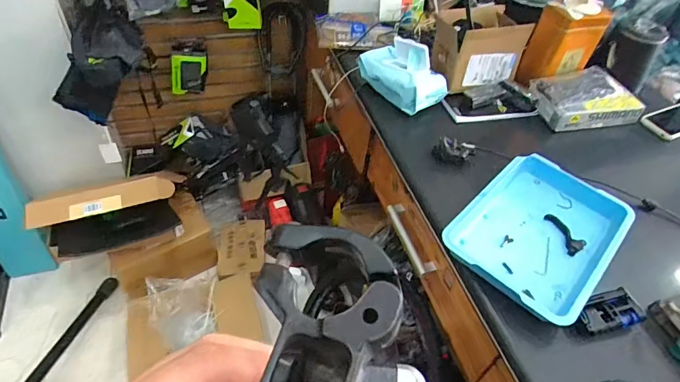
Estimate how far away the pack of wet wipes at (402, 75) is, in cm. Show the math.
Edges: (394, 36), (430, 106)
True span ~ 17.6 cm
Span in pixels = sqrt((430 - 394)**2 + (106 - 36)**2) = 79 px
Focal length ~ 440 px
Distance from the camera = focal length * true span / span in pixels = 440 * 17.6 / 79 = 98.0 cm
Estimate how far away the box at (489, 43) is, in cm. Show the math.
Edges: (431, 49), (524, 49)
True span ~ 21.6 cm
Span in pixels = 524 - 431 = 93 px
Distance from the camera = focal length * true span / span in pixels = 440 * 21.6 / 93 = 102.2 cm
